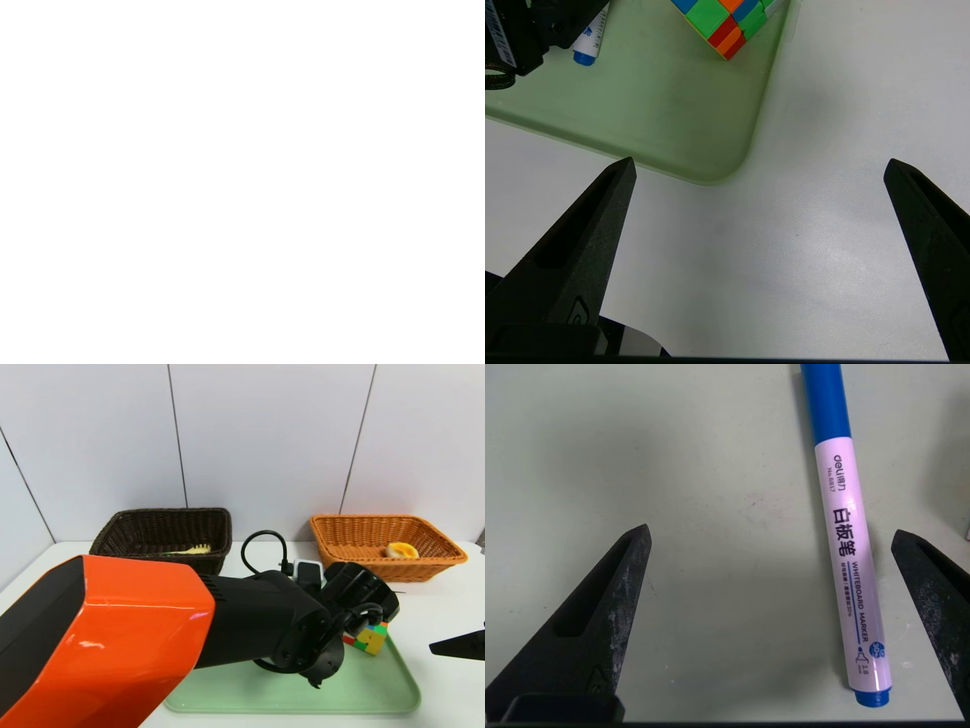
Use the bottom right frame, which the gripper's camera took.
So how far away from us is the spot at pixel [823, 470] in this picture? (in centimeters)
13.1 cm.
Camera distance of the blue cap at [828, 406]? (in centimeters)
12.9 cm.
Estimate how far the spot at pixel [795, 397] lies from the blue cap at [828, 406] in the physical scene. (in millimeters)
21 mm.
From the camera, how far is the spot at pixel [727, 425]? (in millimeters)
147 mm.
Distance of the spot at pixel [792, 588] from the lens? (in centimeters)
14.0 cm.
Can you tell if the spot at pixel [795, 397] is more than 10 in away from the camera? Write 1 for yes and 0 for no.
0
